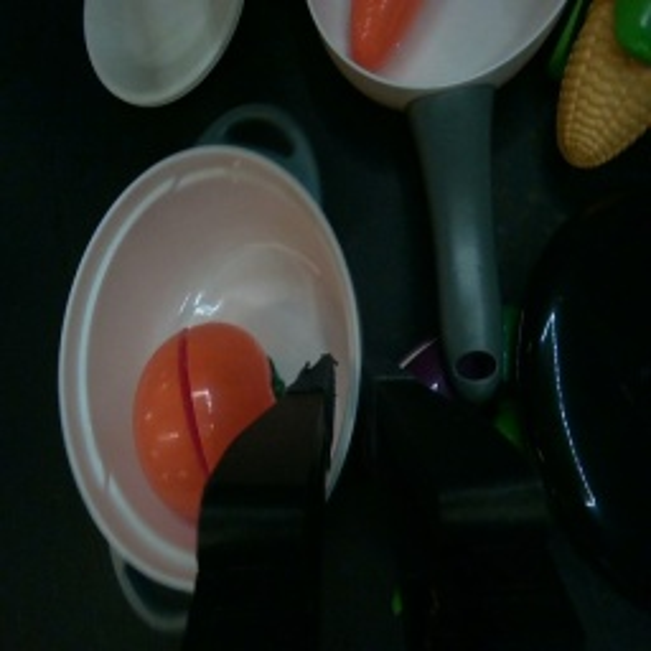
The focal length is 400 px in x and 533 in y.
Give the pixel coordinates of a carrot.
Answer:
[377,26]

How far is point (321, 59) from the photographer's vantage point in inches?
8.05

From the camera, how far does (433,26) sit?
0.183m

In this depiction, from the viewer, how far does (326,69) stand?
20.3 cm

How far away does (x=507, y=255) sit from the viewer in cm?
16.8
